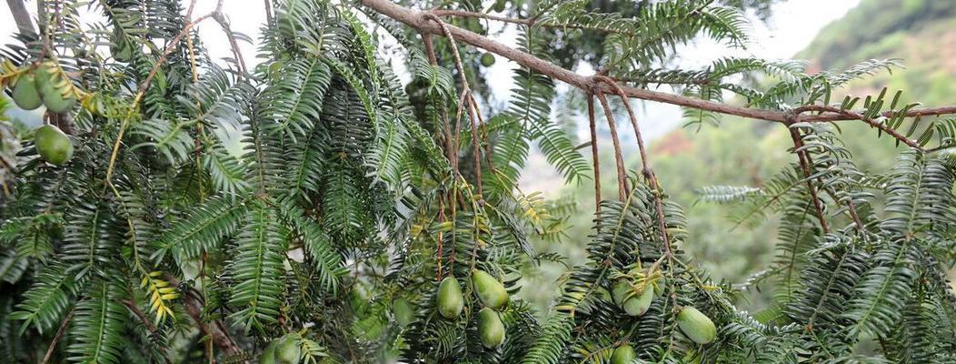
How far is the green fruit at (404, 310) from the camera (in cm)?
50.1
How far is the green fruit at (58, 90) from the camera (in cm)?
35.9
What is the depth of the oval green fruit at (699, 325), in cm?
42.6
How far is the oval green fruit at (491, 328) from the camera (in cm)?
42.6
